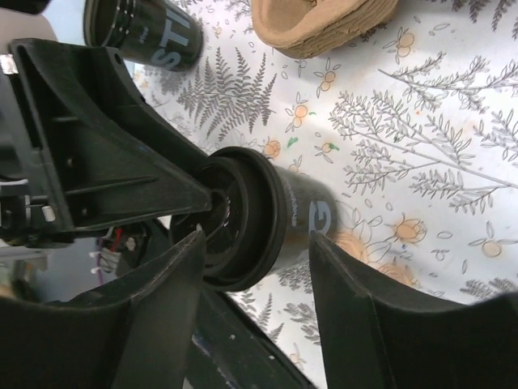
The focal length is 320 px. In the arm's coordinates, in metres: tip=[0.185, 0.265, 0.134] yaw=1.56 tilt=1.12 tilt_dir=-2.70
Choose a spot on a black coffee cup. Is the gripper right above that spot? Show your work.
Black coffee cup: at (151, 32)
Going straight down, the gripper lands at: (366, 231)
Offset right in the image: about -0.183 m
Offset up in the image: about 0.195 m
Image right, in the arm's axes = (cos(yaw), sin(yaw)) = (cos(1.56), sin(1.56)) = (0.011, 1.000)
Image up, in the arm's axes = (-sin(yaw), cos(yaw)) = (-1.000, 0.011)
Move = offset right * image right + offset up * image up = -0.183 * (0.011, 1.000) + 0.195 * (-1.000, 0.011) = (-0.197, -0.181) m
Goal = tip + move = (0.185, 0.265) + (-0.197, -0.181) = (-0.012, 0.084) m
Length of the move = sqrt((-0.197)^2 + (-0.181)^2) = 0.268 m
Lined up (within 0.02 m)? 0.268 >= 0.02, so no
